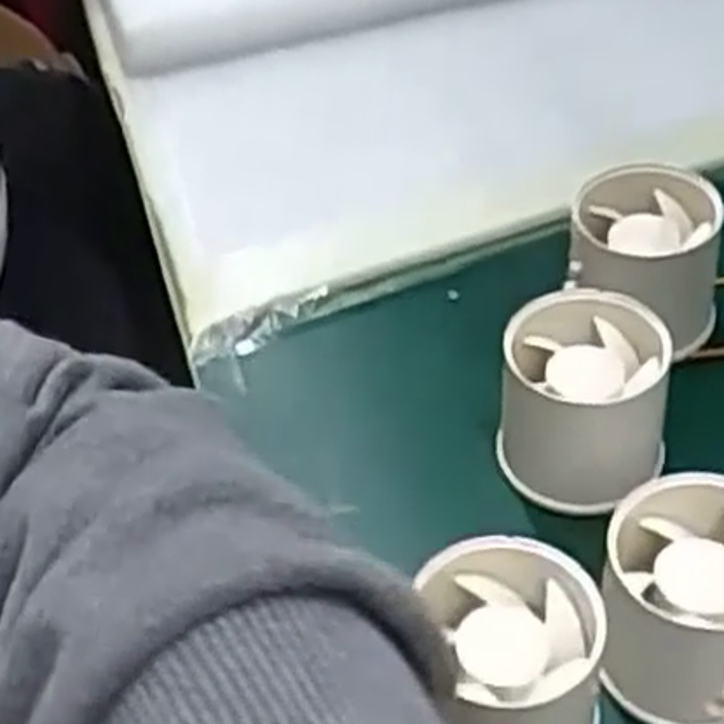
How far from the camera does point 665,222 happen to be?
1.433 ft

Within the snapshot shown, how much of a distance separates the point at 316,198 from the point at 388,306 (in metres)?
0.213

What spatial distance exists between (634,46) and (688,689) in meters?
0.401

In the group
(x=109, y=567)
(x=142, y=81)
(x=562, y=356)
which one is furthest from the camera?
(x=142, y=81)

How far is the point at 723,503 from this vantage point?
0.345 metres

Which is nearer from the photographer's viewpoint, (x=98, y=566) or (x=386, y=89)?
(x=98, y=566)

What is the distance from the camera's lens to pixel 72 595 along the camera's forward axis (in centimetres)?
21.5

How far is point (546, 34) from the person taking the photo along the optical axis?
62.0cm

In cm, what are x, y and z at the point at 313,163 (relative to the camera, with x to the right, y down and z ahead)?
(-2.6, -10.6, 66.3)

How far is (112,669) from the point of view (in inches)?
8.06

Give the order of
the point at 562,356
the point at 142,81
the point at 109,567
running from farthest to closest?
the point at 142,81 → the point at 562,356 → the point at 109,567

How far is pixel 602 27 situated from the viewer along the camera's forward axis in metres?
0.627

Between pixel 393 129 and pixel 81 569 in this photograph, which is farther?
pixel 393 129

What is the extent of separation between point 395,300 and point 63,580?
0.276 meters

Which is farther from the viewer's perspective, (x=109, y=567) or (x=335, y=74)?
(x=335, y=74)

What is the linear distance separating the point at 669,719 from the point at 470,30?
15.24 inches

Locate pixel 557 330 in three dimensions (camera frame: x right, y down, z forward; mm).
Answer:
(64, -10, 403)

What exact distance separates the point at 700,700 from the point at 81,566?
7.45 inches

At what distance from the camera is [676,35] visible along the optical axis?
630 mm

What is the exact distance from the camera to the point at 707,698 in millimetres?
332

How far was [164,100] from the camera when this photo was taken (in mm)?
603

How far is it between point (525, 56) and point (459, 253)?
0.171 m

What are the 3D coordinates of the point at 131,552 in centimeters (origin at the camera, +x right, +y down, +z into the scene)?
(-4.2, 3.5, 22.2)
